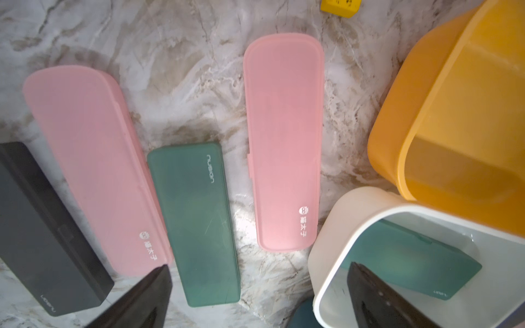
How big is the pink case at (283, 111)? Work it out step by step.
Physical size ≈ 21.5 cm
Edge pixels: (283, 34), (283, 251)
Size in pixels = 251 - 34 = 217 px
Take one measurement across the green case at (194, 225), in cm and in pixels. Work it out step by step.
Physical size ≈ 6.9 cm
Edge pixels: (167, 229), (230, 220)
Size in pixels = sqrt((230 - 167)^2 + (229 - 220)^2) = 64 px
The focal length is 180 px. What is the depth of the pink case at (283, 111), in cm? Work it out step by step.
Depth = focal length * physical size / size in pixels = 180 * 21.5 / 217 = 17.8 cm
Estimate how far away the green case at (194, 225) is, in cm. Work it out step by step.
Depth = focal length * physical size / size in pixels = 180 * 6.9 / 64 = 19.4 cm
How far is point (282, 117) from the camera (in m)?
0.180
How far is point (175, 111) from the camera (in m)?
0.187
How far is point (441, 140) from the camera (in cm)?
21.0
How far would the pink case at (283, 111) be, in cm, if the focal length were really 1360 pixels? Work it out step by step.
Depth = focal length * physical size / size in pixels = 1360 * 21.5 / 217 = 134.7 cm
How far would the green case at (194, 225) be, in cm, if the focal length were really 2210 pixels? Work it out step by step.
Depth = focal length * physical size / size in pixels = 2210 * 6.9 / 64 = 238.3 cm
